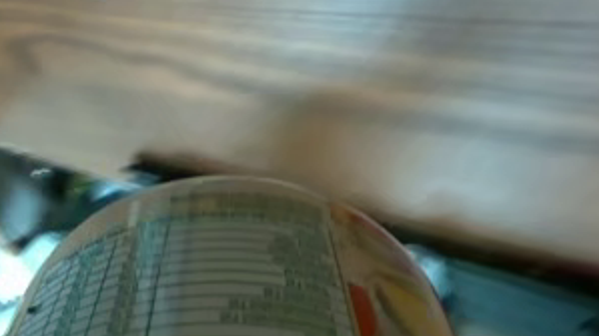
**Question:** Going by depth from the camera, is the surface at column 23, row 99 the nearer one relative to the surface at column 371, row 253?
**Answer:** No.

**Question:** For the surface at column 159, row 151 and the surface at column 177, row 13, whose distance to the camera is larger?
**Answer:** surface at column 159, row 151

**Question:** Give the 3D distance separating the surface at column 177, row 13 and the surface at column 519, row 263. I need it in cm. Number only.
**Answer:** 24.1

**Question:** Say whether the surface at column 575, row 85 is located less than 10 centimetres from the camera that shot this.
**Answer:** No.

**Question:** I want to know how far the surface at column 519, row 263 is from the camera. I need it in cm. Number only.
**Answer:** 37.3

